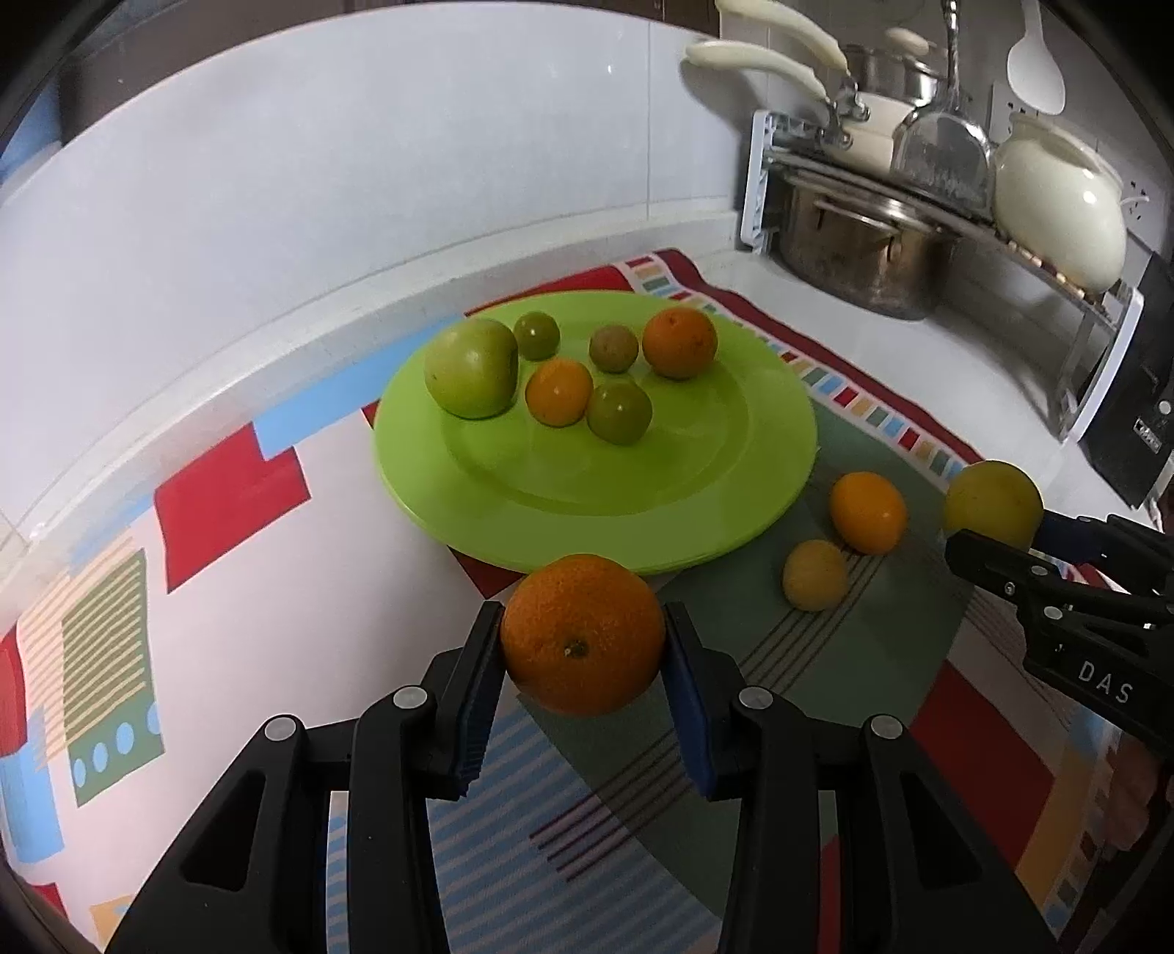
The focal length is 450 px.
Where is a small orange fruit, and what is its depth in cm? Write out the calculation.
Location: (580, 624)
Edges: (500, 635), (664, 635)
Apparent size = 664 − 500 = 164 px
Real size ≈ 3.6 cm
Distance = focal length × real size ÷ apparent size = 450 × 3.6 ÷ 164 = 9.9 cm
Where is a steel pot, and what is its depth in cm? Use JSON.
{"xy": [862, 246], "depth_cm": 29.8}
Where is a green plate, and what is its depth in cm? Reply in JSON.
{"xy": [515, 492], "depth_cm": 18.8}
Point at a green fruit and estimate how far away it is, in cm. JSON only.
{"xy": [470, 362], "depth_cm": 19.5}
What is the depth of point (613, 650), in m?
0.09
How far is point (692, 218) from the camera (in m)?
0.37
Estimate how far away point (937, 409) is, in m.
0.24
